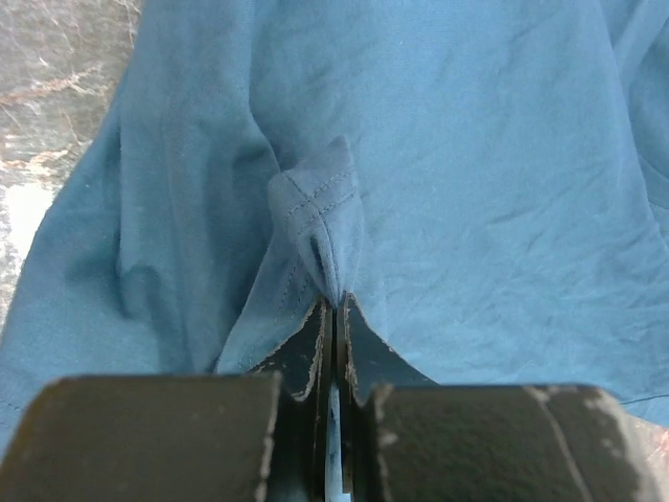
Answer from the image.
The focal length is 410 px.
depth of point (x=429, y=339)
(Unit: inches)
Approximately 9.8 inches.

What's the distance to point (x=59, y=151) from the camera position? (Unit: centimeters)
Approximately 14.9 centimeters.

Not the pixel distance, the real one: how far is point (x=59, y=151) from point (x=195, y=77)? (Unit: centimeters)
Approximately 5.7 centimeters.

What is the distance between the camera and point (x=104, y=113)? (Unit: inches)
Approximately 6.0 inches.

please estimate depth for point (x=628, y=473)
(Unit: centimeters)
Approximately 3.0 centimeters.

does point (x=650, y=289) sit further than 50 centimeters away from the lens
No.

